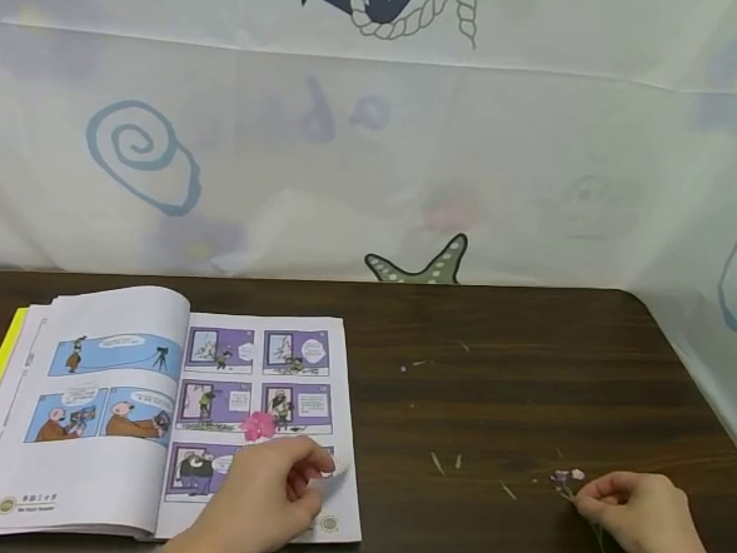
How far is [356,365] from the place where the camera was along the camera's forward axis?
1.980ft

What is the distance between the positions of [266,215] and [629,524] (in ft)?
1.432

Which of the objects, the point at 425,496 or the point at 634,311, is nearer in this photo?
the point at 425,496

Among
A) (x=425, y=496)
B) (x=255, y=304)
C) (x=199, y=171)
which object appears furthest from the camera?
(x=255, y=304)

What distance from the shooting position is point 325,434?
0.516m

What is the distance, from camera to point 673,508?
0.478 meters

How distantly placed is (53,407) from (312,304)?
293 mm

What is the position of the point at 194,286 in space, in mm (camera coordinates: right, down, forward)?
(-199, 12, 672)

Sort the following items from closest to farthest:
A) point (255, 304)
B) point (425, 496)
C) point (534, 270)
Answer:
point (425, 496) → point (255, 304) → point (534, 270)

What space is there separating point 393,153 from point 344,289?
194 mm

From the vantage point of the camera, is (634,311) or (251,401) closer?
(251,401)

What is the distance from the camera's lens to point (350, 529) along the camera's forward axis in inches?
18.15

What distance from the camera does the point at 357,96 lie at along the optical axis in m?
0.538

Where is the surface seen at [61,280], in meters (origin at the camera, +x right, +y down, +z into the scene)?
(-0.336, 0.004, 0.626)

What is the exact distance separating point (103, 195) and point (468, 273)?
0.419m

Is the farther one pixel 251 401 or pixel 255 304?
pixel 255 304

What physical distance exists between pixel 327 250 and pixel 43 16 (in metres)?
0.351

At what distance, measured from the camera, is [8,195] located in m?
0.559

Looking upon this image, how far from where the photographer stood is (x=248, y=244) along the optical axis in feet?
2.111

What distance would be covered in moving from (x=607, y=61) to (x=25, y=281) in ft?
1.992

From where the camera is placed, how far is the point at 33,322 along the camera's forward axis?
536mm

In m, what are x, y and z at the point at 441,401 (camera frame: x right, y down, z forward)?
(0.070, 0.137, 0.595)

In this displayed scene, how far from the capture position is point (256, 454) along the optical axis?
390 millimetres
